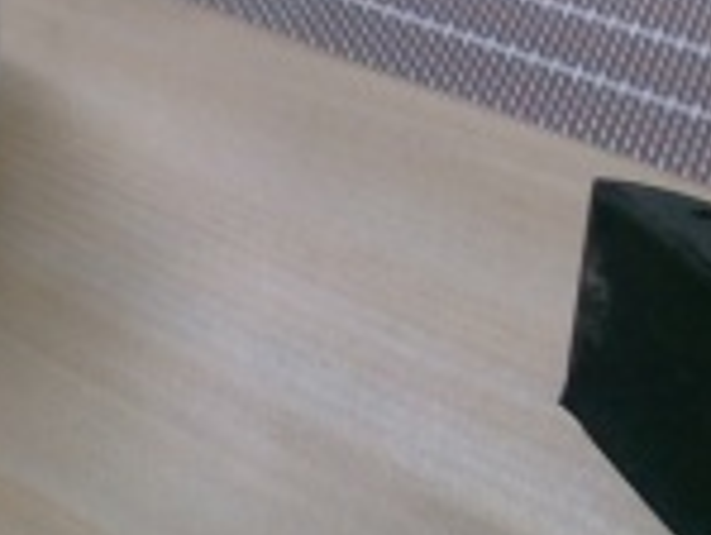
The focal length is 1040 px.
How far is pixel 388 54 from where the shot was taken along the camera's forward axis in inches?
7.35

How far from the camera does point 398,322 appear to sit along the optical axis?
0.165 m

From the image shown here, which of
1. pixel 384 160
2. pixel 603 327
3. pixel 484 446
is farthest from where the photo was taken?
pixel 384 160

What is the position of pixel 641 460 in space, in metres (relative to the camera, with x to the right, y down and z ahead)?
(0.024, 0.016, 0.097)

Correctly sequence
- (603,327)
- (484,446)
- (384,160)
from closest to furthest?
1. (603,327)
2. (484,446)
3. (384,160)

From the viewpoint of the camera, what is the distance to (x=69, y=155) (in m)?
0.177

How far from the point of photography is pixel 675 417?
9.2cm

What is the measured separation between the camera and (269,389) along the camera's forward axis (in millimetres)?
160

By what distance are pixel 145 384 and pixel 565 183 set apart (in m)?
0.074

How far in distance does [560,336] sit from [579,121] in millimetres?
39

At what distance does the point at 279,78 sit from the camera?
0.184m

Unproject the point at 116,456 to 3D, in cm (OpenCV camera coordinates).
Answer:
(-3.6, 2.8, 15.4)

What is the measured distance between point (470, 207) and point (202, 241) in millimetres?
43

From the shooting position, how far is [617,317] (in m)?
0.098

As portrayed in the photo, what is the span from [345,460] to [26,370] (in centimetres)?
5.1

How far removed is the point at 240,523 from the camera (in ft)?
0.495

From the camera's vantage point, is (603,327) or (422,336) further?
(422,336)

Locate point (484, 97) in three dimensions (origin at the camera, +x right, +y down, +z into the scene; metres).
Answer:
(0.021, -0.029, 0.183)

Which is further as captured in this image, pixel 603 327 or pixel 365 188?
pixel 365 188

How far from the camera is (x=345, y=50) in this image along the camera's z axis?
0.613 ft

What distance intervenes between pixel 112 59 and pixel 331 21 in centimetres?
4.1

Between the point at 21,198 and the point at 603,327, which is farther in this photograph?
the point at 21,198

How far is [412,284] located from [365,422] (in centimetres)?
2.4
